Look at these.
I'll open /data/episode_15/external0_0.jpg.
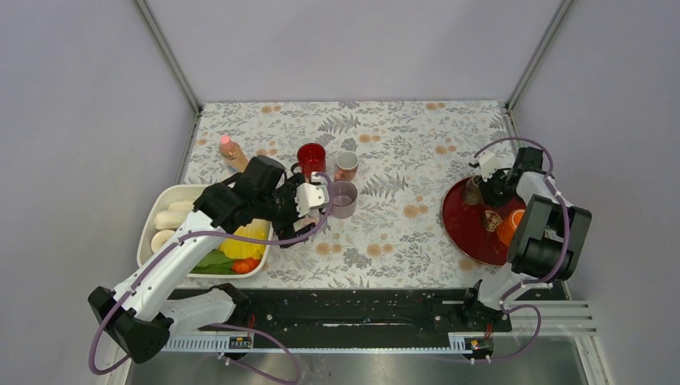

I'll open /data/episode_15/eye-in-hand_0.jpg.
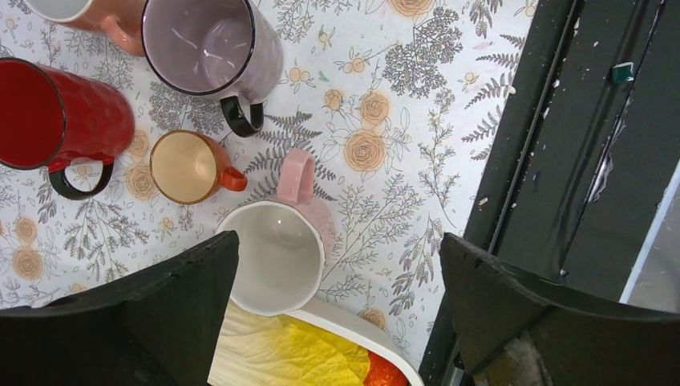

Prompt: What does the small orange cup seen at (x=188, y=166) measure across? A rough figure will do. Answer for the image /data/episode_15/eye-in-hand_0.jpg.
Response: The breadth of the small orange cup seen at (x=188, y=166) is about 7 cm.

